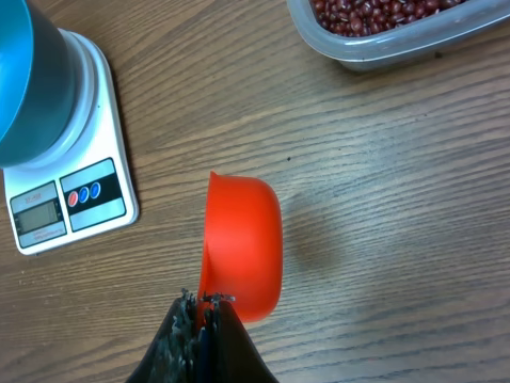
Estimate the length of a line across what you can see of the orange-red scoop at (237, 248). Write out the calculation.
Actual size ≈ 3.1 cm
Endpoints: (203, 245), (282, 252)
Size in the image = √((282 - 203)² + (252 - 245)²) = 79 px
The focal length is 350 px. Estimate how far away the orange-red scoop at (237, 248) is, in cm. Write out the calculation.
Distance from the camera = focal length × actual size / size in the image = 350 × 3.1 / 79 = 13.7 cm
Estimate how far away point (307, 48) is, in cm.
27.6
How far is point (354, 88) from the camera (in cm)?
25.8
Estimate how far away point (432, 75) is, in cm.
23.8
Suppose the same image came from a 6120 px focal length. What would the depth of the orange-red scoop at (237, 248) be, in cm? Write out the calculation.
Distance from the camera = focal length × actual size / size in the image = 6120 × 3.1 / 79 = 240.2 cm
